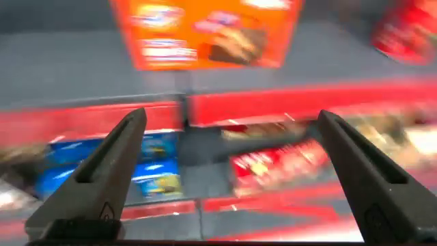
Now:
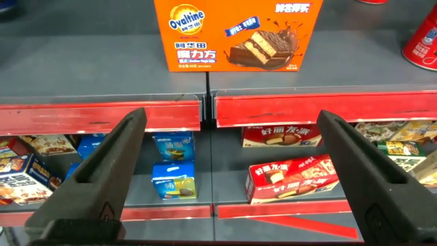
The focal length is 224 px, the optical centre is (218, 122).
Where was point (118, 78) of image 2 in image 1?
[84, 81]
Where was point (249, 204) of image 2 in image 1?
[234, 196]
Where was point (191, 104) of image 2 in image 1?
[169, 105]
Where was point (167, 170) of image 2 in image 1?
[150, 168]
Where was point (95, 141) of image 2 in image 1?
[67, 146]
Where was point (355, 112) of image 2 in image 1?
[335, 106]
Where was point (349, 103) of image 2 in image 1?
[330, 98]
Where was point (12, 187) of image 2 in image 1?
out of view
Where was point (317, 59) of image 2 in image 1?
[297, 53]
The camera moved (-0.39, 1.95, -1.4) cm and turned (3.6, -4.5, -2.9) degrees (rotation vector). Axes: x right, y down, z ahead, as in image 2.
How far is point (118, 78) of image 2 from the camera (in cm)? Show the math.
Match in image 1: (84, 81)
Lens distortion: small
With the camera's turn undone = (84, 81) rotated by (-3.6, 4.5, 2.9) degrees = (110, 91)
Disparity in y = 91 - 78 = 13 px
Pixels from centre = 91 - 122 = -31 px
Depth = (focal length * move down - pixels from centre * move ahead) / disparity = (224 * 1.95 - (-31) * (-1.4)) / 13 = (436.8 - 43.4) / 13 = 393.4 / 13 = 30.3 cm
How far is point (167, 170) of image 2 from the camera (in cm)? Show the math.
Match in image 1: (150, 168)
Lens distortion: small
With the camera's turn undone = (150, 168) rotated by (-3.6, 4.5, 2.9) degrees = (165, 179)
Disparity in y = 179 - 170 = 9 px, too small to triangulate
Depth ≈ 52.2 cm
